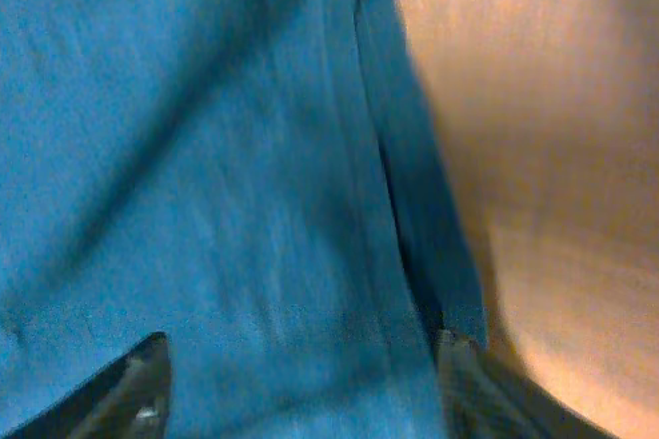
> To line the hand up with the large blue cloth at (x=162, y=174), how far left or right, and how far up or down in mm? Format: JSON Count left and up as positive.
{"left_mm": 61, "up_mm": 6}
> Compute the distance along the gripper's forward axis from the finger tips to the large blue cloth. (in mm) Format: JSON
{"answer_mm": 104}
